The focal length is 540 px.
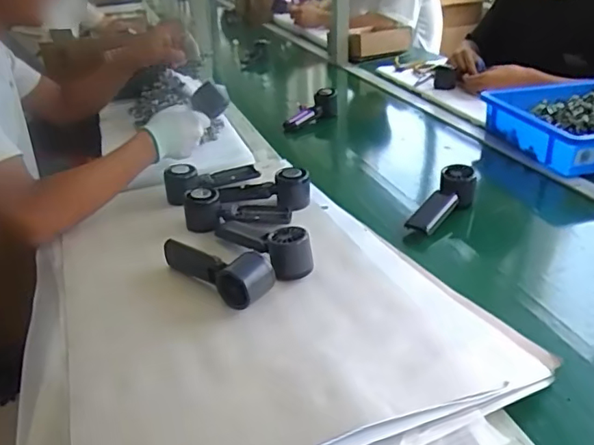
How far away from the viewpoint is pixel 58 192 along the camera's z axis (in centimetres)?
83.7

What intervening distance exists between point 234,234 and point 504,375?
39.8 cm

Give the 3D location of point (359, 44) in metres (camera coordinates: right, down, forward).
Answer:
(0.206, -0.589, 1.790)

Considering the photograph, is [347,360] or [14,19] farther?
[14,19]

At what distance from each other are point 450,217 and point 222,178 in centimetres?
38.8

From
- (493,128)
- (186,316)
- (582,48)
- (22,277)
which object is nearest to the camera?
(186,316)

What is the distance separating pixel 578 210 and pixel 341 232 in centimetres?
49.3

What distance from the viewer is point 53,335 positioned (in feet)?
2.104

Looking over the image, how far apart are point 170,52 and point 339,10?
80.3 cm

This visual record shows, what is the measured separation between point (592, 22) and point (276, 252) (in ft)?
3.728

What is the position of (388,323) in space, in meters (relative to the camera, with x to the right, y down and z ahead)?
(0.103, 0.115, 0.627)

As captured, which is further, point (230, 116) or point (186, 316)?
point (230, 116)

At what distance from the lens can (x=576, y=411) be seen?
0.542 meters

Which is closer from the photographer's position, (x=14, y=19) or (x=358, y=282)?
(x=358, y=282)

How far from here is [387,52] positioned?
1.835 metres

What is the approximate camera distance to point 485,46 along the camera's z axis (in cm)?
157.3

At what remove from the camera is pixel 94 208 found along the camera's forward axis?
889mm

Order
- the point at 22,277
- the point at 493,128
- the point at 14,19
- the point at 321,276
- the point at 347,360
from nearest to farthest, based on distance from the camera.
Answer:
the point at 347,360, the point at 321,276, the point at 22,277, the point at 14,19, the point at 493,128

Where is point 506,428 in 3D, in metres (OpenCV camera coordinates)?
(0.189, 0.187, 0.508)

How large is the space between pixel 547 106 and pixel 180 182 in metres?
0.795

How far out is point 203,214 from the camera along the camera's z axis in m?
0.827

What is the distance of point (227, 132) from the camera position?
3.834 ft

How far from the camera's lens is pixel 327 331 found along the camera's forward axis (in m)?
0.611
